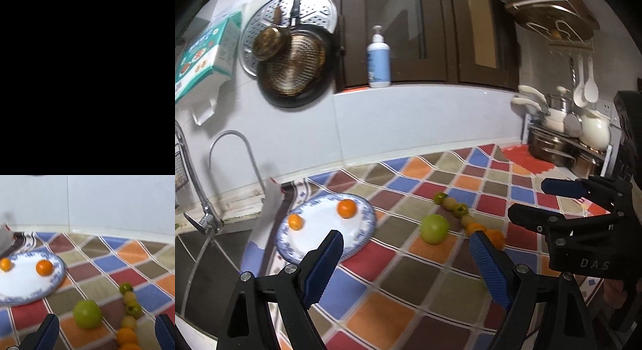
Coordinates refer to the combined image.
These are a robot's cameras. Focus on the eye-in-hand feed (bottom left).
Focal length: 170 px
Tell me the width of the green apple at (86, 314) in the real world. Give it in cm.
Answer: Best guess: 4.4 cm.
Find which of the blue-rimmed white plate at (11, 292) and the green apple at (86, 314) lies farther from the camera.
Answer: It would be the blue-rimmed white plate.
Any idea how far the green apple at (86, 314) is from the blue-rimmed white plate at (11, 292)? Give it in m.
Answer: Around 0.196 m, point to point.
